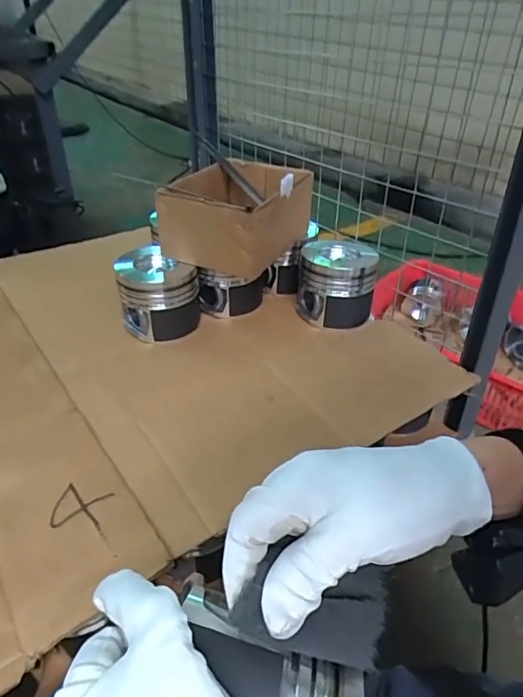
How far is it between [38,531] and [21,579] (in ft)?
0.137

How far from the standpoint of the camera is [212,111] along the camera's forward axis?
0.914 metres

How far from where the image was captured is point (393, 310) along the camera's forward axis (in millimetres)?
1436

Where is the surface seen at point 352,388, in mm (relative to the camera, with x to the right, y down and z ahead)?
(114, 50, 610)

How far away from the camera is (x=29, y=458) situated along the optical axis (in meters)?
0.495

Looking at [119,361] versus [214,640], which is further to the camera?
[119,361]

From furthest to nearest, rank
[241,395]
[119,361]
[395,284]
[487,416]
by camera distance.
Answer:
[395,284] → [487,416] → [119,361] → [241,395]

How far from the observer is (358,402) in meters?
0.595

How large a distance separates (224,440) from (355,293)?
0.958 ft

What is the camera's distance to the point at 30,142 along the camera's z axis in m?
1.366

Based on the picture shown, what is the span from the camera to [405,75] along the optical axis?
495 millimetres

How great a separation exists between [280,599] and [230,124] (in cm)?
83.2

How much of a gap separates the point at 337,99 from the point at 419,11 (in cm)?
25.2

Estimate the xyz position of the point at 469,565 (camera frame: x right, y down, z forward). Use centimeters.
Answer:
(13.0, 13.6, 30.6)

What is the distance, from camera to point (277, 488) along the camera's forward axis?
25.6cm

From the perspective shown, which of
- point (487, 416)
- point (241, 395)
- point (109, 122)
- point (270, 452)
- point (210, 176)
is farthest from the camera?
point (109, 122)

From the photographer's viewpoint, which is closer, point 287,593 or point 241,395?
point 287,593

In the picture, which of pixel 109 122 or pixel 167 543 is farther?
pixel 109 122

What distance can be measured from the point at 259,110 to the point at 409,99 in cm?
30.5

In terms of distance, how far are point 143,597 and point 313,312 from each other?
535 mm

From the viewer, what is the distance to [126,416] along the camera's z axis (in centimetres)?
55.7

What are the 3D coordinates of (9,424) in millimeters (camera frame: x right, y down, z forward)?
(-279, 84, 538)

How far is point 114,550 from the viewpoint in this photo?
42.0cm
